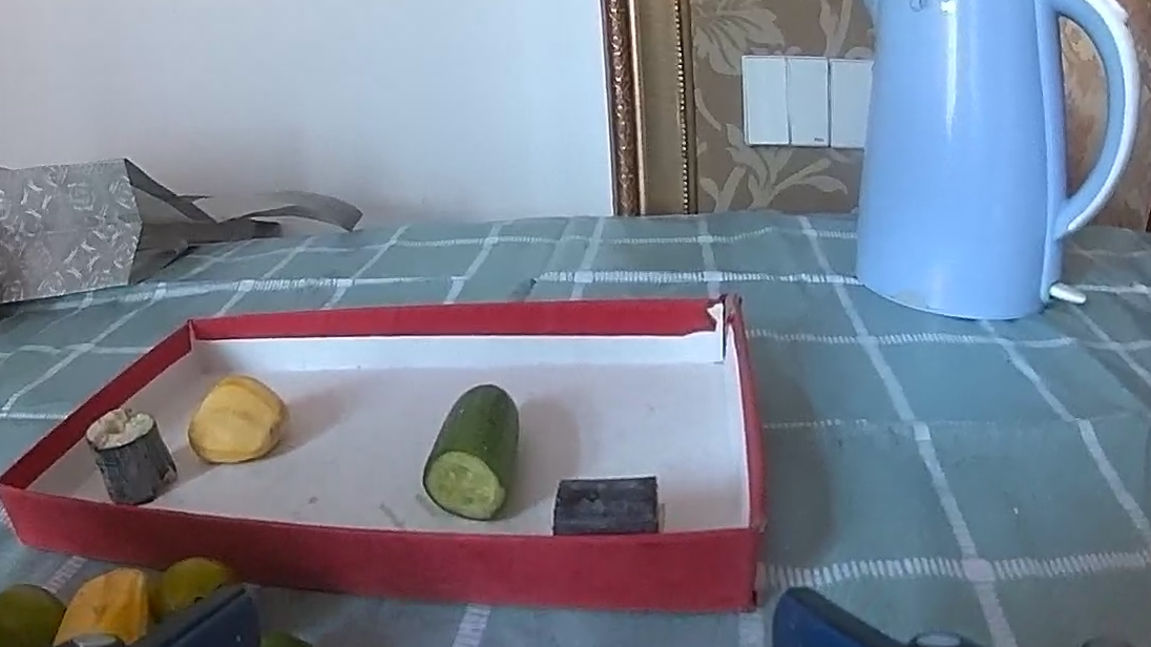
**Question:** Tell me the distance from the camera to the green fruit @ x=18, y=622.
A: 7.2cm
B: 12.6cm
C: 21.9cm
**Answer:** C

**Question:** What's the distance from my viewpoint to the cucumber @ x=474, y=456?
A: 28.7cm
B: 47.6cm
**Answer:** A

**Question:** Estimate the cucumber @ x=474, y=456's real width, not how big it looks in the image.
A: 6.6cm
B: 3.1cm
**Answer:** B

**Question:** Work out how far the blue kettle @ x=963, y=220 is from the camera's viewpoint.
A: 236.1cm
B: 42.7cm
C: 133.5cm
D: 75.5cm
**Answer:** B

